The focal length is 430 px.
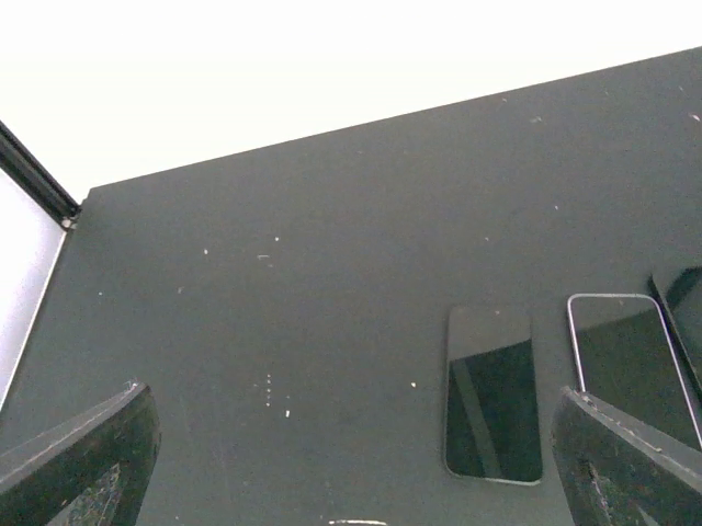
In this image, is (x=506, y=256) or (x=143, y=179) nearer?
(x=506, y=256)

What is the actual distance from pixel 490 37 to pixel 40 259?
0.66 m

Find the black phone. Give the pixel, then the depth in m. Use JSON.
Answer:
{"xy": [493, 395], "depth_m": 0.346}

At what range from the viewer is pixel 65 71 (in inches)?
19.66

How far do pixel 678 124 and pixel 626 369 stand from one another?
0.34 m

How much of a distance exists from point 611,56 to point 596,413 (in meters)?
0.67

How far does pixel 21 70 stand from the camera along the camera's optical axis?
1.614 feet

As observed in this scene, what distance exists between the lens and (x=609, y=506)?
0.08 m

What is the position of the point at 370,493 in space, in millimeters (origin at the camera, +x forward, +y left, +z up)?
(317, -13, -169)

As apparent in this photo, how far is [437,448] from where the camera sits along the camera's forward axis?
329 millimetres

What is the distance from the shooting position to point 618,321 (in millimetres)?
358

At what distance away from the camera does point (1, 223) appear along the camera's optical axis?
1.729 ft

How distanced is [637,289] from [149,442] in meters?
0.42

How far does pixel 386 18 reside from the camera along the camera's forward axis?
1.656ft

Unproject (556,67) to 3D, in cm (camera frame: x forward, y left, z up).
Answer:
(58.1, -27.8, 27.1)

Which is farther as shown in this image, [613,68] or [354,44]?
[613,68]

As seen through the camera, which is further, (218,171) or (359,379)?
(218,171)

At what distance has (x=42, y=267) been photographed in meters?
0.57
